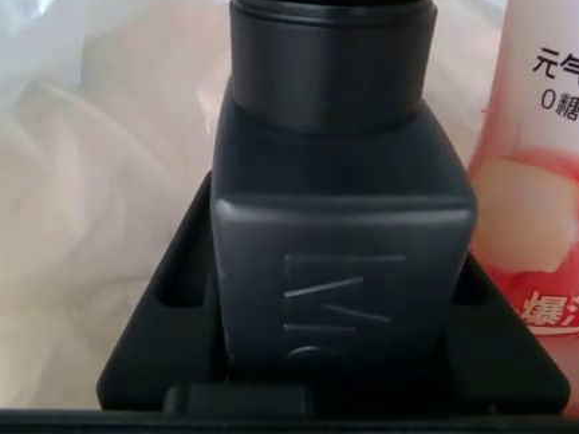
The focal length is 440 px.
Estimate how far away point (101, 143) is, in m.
0.168
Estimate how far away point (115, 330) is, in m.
0.182
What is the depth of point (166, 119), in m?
0.193
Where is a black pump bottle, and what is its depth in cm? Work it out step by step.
Pixel: (345, 208)
Endpoints: (215, 167), (460, 167)
Size in pixels = 460 - 215 = 245 px
True size ≈ 3.5 cm
Depth = focal length × true size / size in pixels = 440 × 3.5 / 245 = 6.3 cm
